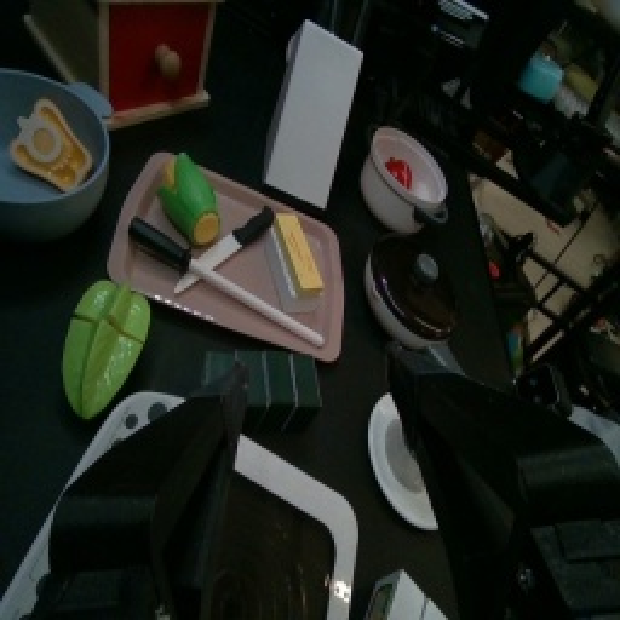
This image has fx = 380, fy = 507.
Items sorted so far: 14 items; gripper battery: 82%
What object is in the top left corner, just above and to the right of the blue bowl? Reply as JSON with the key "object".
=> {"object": "wooden box with a red front and a round knob"}
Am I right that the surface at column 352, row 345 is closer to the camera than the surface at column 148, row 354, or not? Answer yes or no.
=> No
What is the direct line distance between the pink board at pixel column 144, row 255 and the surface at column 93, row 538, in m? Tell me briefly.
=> 0.303 m
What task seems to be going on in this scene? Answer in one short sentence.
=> A two-fingered gripper seems to be handling or sorting kitchen items and toy food on a dark table.
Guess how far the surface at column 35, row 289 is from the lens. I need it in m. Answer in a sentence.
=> That's 0.293 m.
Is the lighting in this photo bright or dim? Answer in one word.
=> Dim
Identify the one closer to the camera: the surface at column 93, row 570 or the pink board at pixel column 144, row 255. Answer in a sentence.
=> The surface at column 93, row 570 is nearer the lens.
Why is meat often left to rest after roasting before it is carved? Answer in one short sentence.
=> Resting helps the meat hold on to its juices when it is cut.
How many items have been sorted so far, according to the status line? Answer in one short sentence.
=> So far, 14 items have been sorted.
